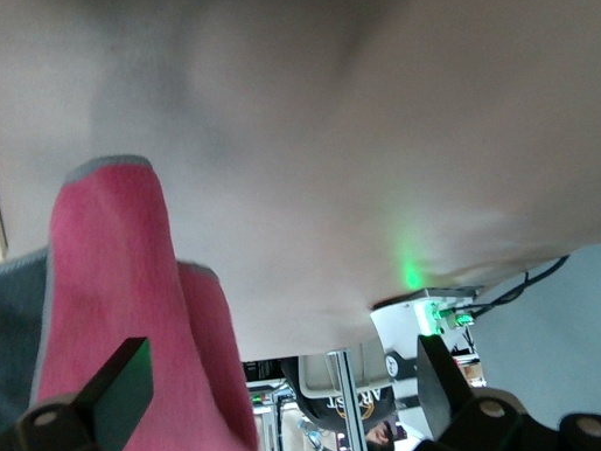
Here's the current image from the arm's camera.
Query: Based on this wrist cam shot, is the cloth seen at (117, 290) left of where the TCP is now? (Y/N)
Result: Y
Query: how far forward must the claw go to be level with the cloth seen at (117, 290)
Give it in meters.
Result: 0.033 m
